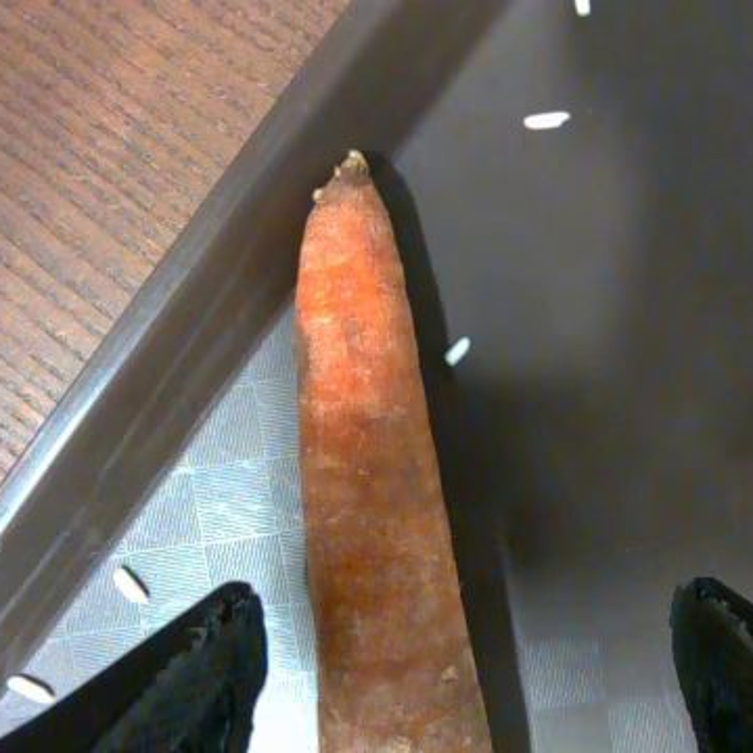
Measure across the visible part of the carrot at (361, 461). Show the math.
Physical size ≈ 1.9 cm
Edges: (302, 472), (433, 448)
Size in the image = √((433 - 302)² + (472 - 448)²) = 133 px
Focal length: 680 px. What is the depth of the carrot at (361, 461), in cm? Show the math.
Distance from the camera = focal length × physical size / size in the image = 680 × 1.9 / 133 = 9.7 cm
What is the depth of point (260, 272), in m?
0.109
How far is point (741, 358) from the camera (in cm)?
11.2
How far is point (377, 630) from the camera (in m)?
0.090
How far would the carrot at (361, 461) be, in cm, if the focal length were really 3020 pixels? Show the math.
Distance from the camera = focal length × physical size / size in the image = 3020 × 1.9 / 133 = 43.1 cm
